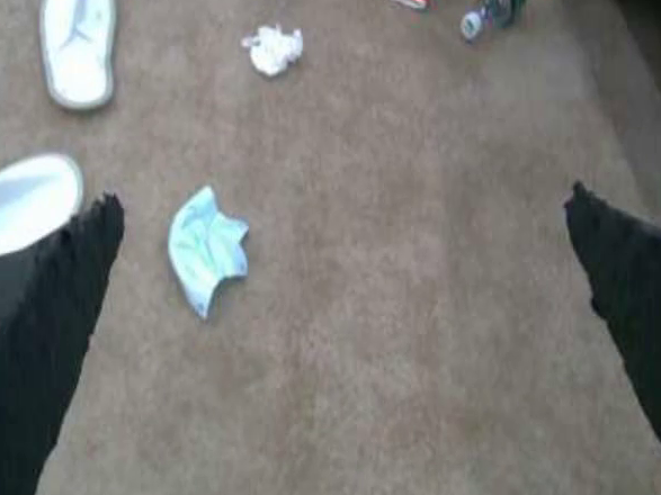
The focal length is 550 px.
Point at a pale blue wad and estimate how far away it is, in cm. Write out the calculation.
Location: (207, 249)
Edge pixels: (177, 278), (236, 219)
Apparent span = sqrt((236 - 177)^2 + (278 - 219)^2) = 83 px
Physical span ≈ 9.6 cm
Distance from the camera = focal length * physical span / apparent span = 550 * 9.6 / 83 = 63.6 cm
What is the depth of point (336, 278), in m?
0.656
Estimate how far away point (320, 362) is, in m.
0.592
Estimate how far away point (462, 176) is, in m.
0.785
